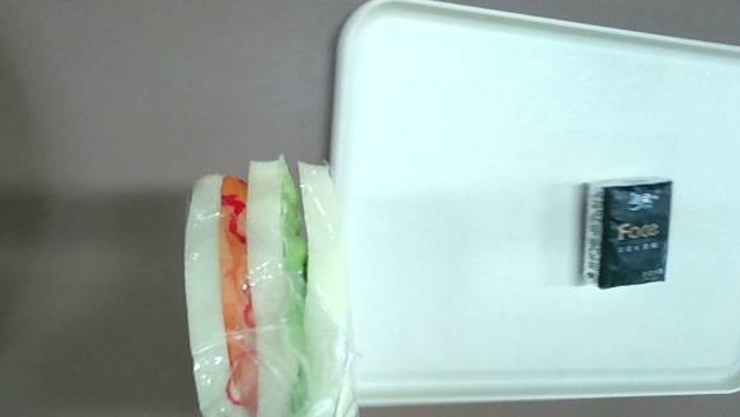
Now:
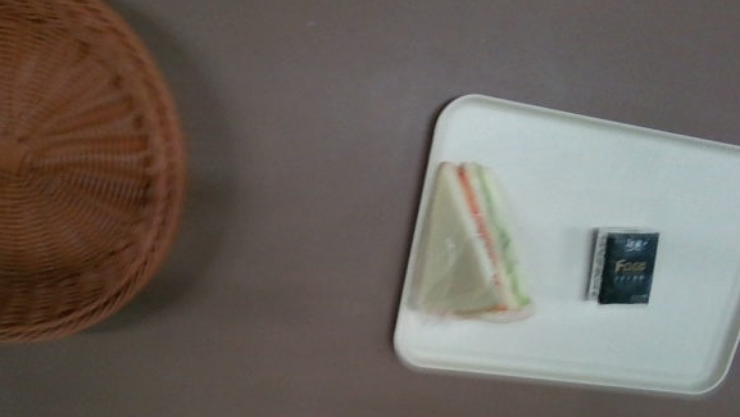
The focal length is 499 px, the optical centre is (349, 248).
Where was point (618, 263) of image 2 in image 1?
[621, 229]
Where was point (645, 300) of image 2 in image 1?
[661, 277]
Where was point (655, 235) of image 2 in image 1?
[668, 185]
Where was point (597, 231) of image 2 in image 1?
[586, 187]
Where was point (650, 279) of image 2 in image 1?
[665, 246]
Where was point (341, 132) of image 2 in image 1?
[198, 71]
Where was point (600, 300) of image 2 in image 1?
[601, 283]
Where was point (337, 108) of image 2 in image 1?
[186, 34]
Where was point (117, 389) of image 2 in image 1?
out of view
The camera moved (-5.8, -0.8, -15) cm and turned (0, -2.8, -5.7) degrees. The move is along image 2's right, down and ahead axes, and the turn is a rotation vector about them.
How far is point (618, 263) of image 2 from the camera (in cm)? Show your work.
Match in image 1: (621, 229)
Lens distortion: small
Corrected for the turn = (621, 229) rotated by (0, 2.8, 5.7) degrees = (654, 258)
Parallax in x = 654 - 618 = 36 px
Pixels from centre = 654 - 349 = 305 px
Depth = (focal length × move right - pixels from centre × move ahead) / parallax = (499 × (-5.8) - 305 × (-15)) / 36 = (-2894.2 - (-4575)) / 36 = 1680.8 / 36 = 46.7 cm
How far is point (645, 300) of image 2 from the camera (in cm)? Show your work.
Match in image 1: (661, 277)
Lens distortion: small
Corrected for the turn = (661, 277) rotated by (0, 2.8, 5.7) degrees = (691, 311)
Parallax in x = 691 - 645 = 46 px
Pixels from centre = 691 - 349 = 342 px
Depth = (focal length × move right - pixels from centre × move ahead) / parallax = (499 × (-5.8) - 342 × (-15)) / 46 = (-2894.2 - (-5130)) / 46 = 2235.8 / 46 = 48.6 cm
